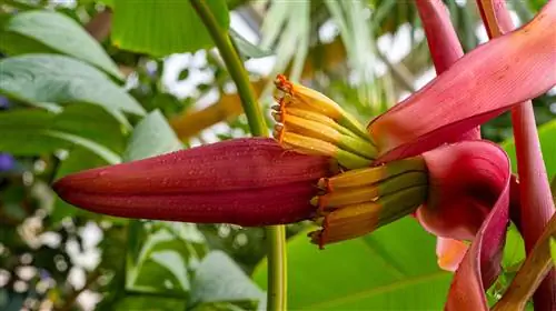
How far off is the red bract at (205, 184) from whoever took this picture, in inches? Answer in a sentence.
The red bract at (205, 184) has a depth from the camera of 23.3 in.

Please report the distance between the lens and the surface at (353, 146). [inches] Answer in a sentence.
Measured from the camera, the surface at (353, 146) is 24.7 in away.

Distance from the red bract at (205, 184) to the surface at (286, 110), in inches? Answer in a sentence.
distance from the surface at (286, 110) to the red bract at (205, 184) is roughly 2.8 in

